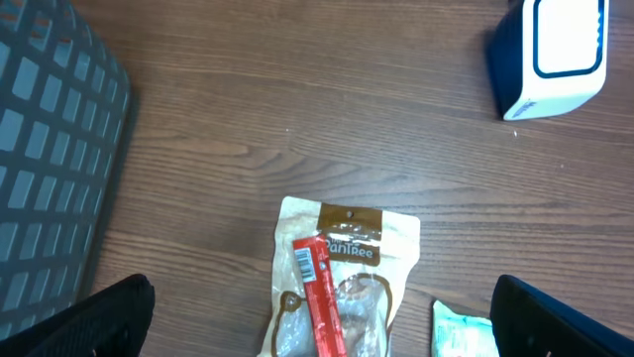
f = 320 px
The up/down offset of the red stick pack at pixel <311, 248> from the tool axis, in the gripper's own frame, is 133 millimeters down.
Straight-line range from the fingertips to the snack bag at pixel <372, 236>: 254 millimeters.
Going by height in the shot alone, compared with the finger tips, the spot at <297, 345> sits lower.
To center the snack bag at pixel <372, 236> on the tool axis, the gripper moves 58 millimeters right and 132 millimeters down.
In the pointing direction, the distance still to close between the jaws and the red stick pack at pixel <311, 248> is 191 millimeters.
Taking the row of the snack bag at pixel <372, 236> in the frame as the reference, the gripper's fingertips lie below it.
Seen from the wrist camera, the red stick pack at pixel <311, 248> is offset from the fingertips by 7 millimeters left.
